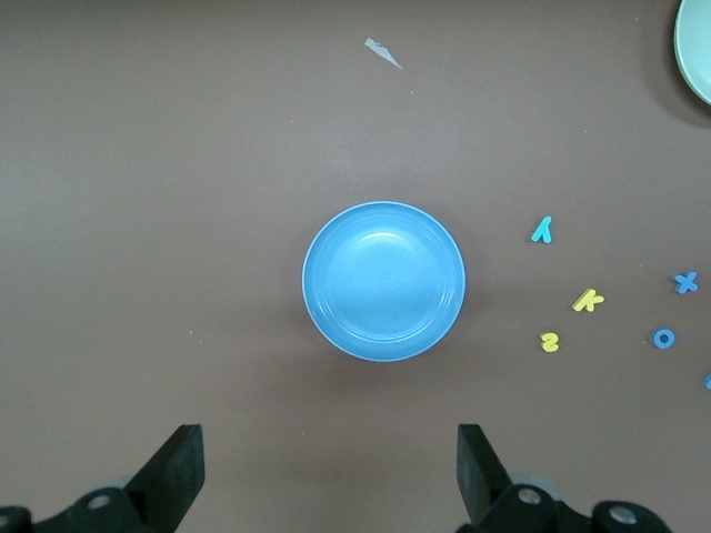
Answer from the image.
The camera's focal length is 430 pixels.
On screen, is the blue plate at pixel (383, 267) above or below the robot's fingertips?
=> Above
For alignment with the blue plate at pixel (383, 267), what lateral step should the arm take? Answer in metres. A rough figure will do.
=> Right: 0.04 metres
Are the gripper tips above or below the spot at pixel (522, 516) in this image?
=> Above
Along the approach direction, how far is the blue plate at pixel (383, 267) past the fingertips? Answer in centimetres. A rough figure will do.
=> About 38 centimetres
